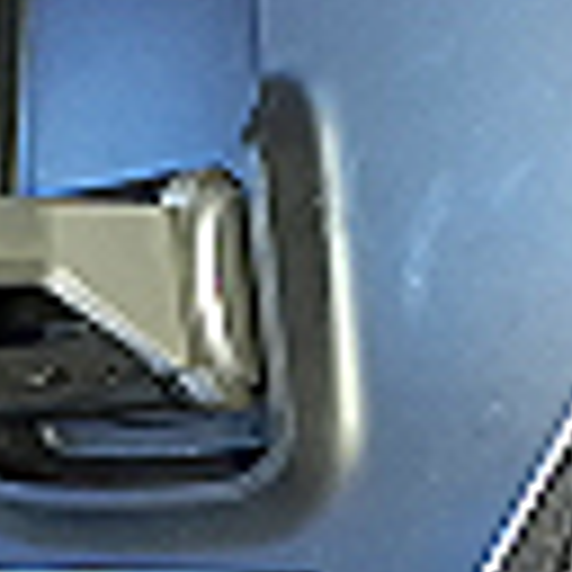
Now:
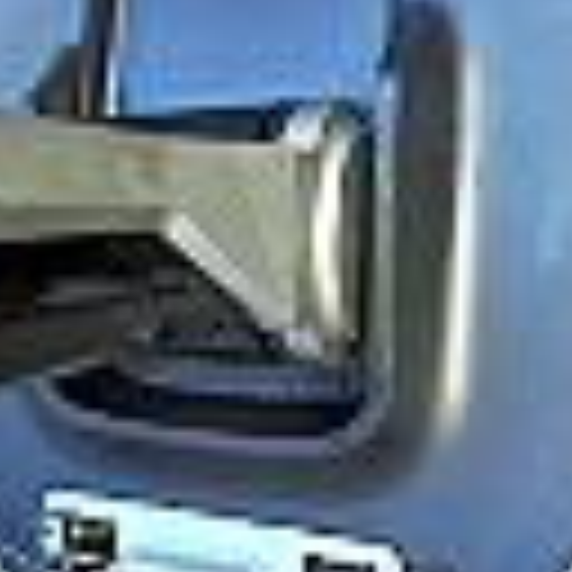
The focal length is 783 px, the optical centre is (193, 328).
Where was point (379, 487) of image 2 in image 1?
[297, 523]
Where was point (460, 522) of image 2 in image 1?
[374, 546]
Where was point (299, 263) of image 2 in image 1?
[186, 311]
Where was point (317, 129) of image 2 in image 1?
[191, 192]
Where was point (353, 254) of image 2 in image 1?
[239, 302]
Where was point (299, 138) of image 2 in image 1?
[174, 201]
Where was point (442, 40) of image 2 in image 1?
[299, 109]
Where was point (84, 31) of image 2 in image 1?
out of view
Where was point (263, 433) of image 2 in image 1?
[182, 483]
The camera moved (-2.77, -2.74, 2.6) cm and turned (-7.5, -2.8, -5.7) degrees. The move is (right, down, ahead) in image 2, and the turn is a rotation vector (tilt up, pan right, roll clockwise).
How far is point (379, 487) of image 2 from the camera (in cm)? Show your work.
In image 1: (297, 523)
Lens distortion: small
With the camera's turn undone = (297, 523) rotated by (7.5, 2.8, 5.7) degrees = (319, 429)
Shift in x = 319 - 379 = -60 px
Pixels from centre = 319 - 193 = 126 px
Depth = (focal length * move right - pixels from centre * move ahead) / shift = (783 * (-2.77) - 126 * 2.6) / (-60) = (-2168.91 - 327.6) / (-60) = -2496.51 / (-60) = 41.6 cm
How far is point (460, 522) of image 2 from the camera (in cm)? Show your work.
In image 1: (374, 546)
Lens distortion: small
With the camera's turn undone = (374, 546) rotated by (7.5, 2.8, 5.7) degrees = (392, 459)
Shift in x = 392 - 460 = -68 px
Pixels from centre = 392 - 193 = 199 px
Depth = (focal length * move right - pixels from centre * move ahead) / shift = (783 * (-2.77) - 199 * 2.6) / (-68) = (-2168.91 - 517.4) / (-68) = -2686.31 / (-68) = 39.5 cm
